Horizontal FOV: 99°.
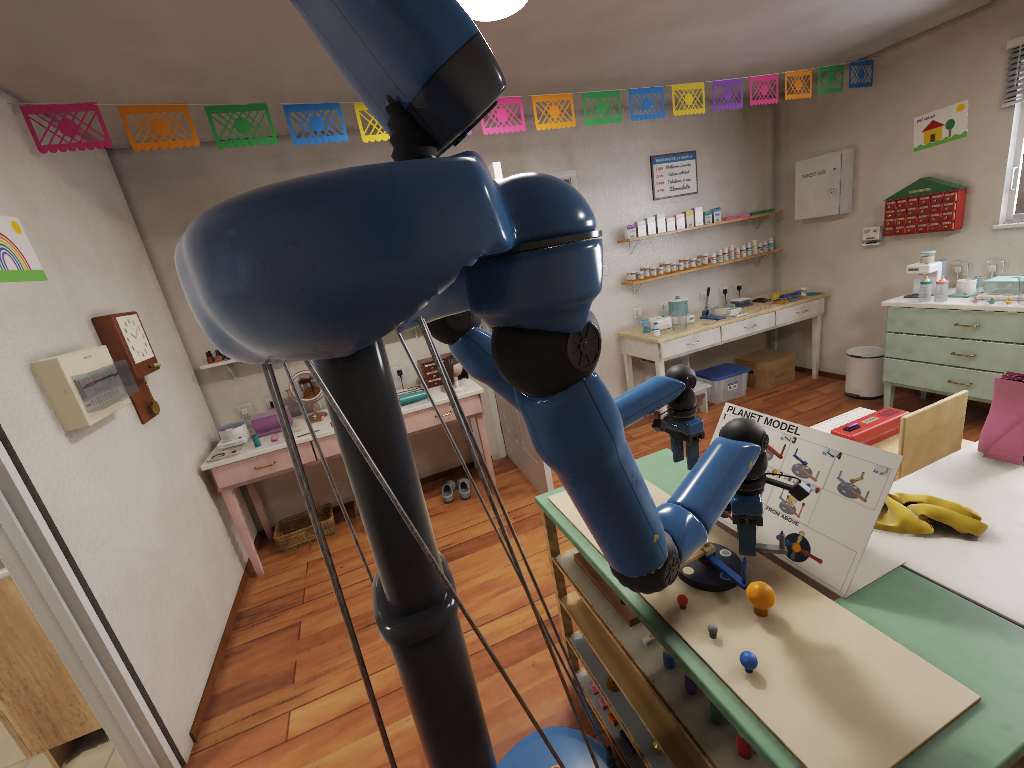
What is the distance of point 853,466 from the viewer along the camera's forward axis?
0.91m

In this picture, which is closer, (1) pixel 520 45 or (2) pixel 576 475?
(2) pixel 576 475

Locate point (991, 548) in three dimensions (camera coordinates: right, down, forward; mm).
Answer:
(1007, 346, 922)

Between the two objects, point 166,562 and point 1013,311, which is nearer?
point 166,562

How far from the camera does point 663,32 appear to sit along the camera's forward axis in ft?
7.00

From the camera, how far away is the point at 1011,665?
2.301 feet

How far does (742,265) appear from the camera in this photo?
4.02 metres

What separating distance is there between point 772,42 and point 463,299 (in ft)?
10.16

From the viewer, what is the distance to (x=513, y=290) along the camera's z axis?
0.38 meters

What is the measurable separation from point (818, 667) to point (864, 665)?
7.1 centimetres

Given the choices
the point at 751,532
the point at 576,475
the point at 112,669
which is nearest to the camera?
the point at 576,475

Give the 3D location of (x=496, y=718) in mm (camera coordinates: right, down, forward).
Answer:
(-55, 1193, 1565)

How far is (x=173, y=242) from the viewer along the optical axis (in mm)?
2512

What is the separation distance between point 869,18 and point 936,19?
62.7cm

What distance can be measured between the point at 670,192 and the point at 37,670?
14.545 feet

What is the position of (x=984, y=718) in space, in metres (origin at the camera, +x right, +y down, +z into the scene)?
(0.689, 0.488, 0.640)

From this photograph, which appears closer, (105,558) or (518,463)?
(105,558)

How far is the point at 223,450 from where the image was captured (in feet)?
8.24

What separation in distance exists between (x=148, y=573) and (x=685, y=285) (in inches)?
155.90

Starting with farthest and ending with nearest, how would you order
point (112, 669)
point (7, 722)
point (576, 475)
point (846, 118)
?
1. point (846, 118)
2. point (7, 722)
3. point (112, 669)
4. point (576, 475)

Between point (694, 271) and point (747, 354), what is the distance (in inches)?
39.46

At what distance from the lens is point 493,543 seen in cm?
251.8

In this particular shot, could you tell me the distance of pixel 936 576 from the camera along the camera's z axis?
88.1 centimetres
